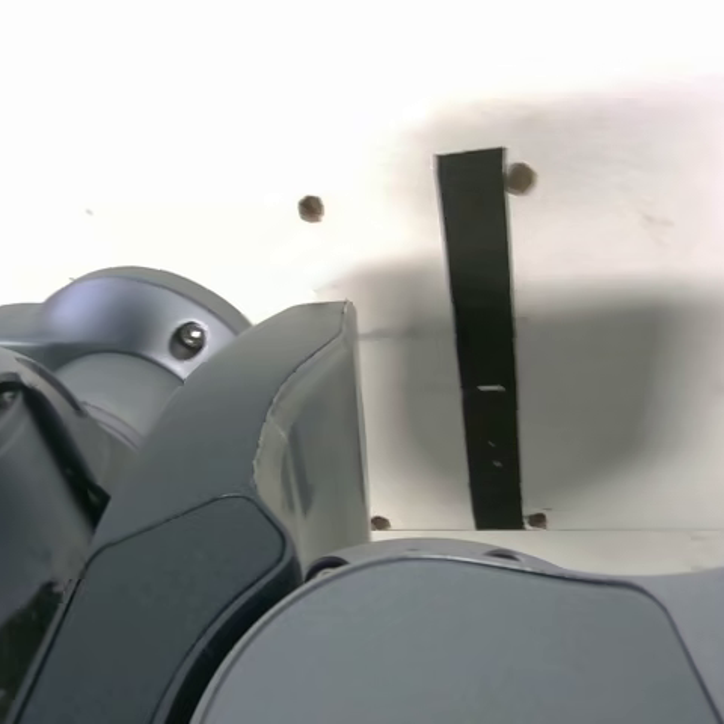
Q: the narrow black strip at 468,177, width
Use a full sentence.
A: The width across the narrow black strip at 468,177 works out to 0.019 metres.
